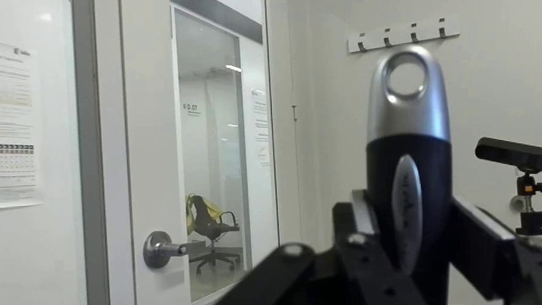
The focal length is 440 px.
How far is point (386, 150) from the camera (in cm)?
15.2
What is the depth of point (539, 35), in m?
1.662
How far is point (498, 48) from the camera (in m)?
1.728
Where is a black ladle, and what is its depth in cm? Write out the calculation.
Position in the image: (408, 187)
Opposite edges: (367, 179), (451, 179)
Size in pixels = 451 - 367 = 84 px
True size ~ 2.9 cm
Distance = focal length * true size / size in pixels = 440 * 2.9 / 84 = 15.2 cm
